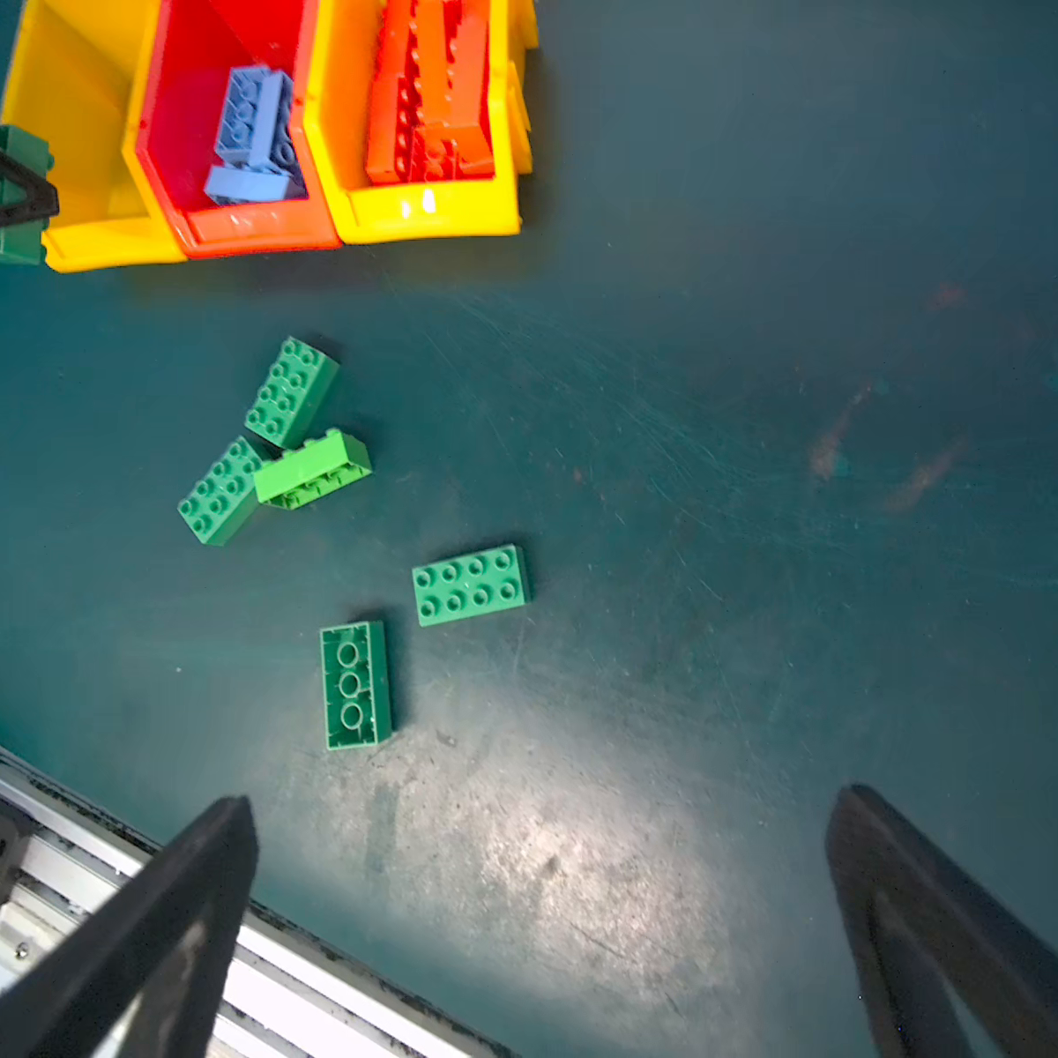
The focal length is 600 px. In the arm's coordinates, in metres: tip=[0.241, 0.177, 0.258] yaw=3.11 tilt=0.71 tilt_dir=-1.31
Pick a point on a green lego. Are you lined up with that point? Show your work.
Green lego: pixel (331, 460)
Where the gripper would land, going straight down: (619, 685)
Error right in the picture ≈ -0.164 m
Error up in the picture ≈ 0.123 m
Picture right, in the arm's axes = (cos(yaw), sin(yaw)) = (cos(3.11), sin(3.11)) = (-1.000, 0.032)
Picture up, in the arm's axes = (-sin(yaw), cos(yaw)) = (-0.032, -1.000)
Move = error right × picture right + error up × picture up = -0.164 × (-1.000, 0.032) + 0.123 × (-0.032, -1.000) = (0.160, -0.128) m
Target = tip + move = (0.241, 0.177) + (0.160, -0.128) = (0.401, 0.049) m
Length of the move = √(0.160² + (-0.128)²) = 0.205 m
Lined up (within 0.02 m)? 0.205 ≥ 0.02, so no
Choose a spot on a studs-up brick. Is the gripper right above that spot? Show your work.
Studs-up brick: pixel (473, 585)
Where the gripper would land, going straight down: (619, 685)
Error right in the picture ≈ -0.079 m
Error up in the picture ≈ 0.052 m
Picture right, in the arm's axes = (cos(yaw), sin(yaw)) = (cos(3.11), sin(3.11)) = (-1.000, 0.032)
Picture up, in the arm's axes = (-sin(yaw), cos(yaw)) = (-0.032, -1.000)
Move = error right × picture right + error up × picture up = -0.079 × (-1.000, 0.032) + 0.052 × (-0.032, -1.000) = (0.077, -0.055) m
Target = tip + move = (0.241, 0.177) + (0.077, -0.055) = (0.318, 0.122) m
Length of the move = √(0.077² + (-0.055)²) = 0.095 m
Lined up (within 0.02 m)? 0.095 ≥ 0.02, so no
